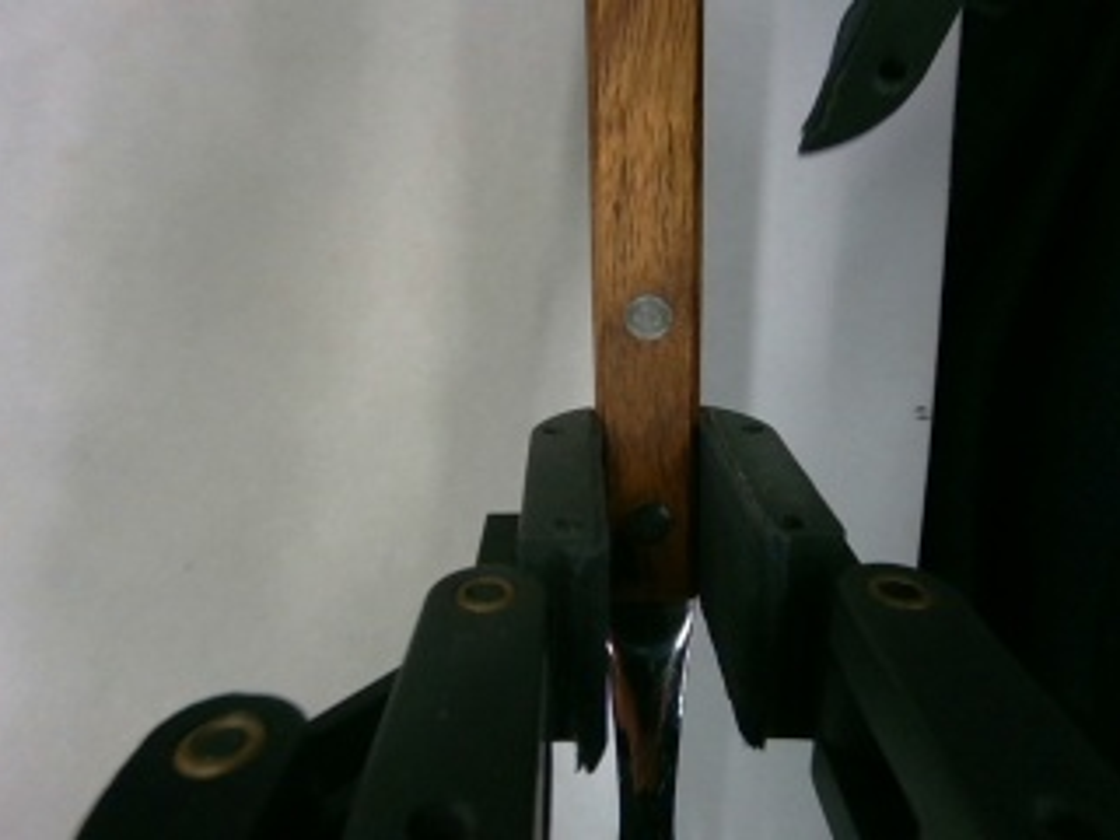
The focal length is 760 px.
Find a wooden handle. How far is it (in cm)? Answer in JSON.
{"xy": [642, 40], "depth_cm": 8.5}
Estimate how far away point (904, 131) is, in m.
0.159
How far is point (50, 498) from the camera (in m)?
0.154
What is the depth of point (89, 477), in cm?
15.4
